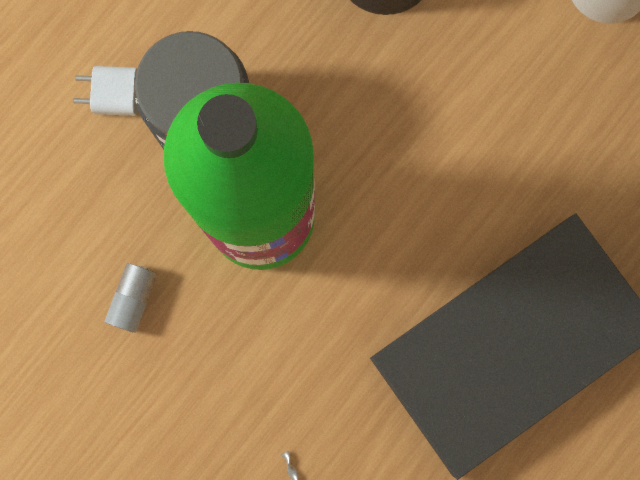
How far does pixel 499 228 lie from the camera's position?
0.820 metres

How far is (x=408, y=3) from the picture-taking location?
2.716ft

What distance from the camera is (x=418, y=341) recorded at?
2.543ft

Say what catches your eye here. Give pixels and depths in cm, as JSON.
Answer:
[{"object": "charger", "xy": [111, 91], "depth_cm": 81.1}]

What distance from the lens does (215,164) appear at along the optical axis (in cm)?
53.9

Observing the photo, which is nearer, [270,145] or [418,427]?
[270,145]

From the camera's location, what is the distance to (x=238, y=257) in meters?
0.741

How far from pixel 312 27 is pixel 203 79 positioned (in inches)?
6.32

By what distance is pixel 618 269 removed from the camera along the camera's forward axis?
81.6 cm

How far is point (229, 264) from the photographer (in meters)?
0.816

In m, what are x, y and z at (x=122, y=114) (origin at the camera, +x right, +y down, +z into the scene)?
(-0.161, -0.102, 0.821)

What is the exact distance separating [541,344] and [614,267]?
8.3 cm

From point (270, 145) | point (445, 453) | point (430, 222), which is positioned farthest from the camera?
point (430, 222)

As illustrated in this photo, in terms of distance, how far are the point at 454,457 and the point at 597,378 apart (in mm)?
125

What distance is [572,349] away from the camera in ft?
2.541

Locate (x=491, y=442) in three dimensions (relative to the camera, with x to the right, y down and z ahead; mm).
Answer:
(130, 154, 765)

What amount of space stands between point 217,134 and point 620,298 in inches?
15.86
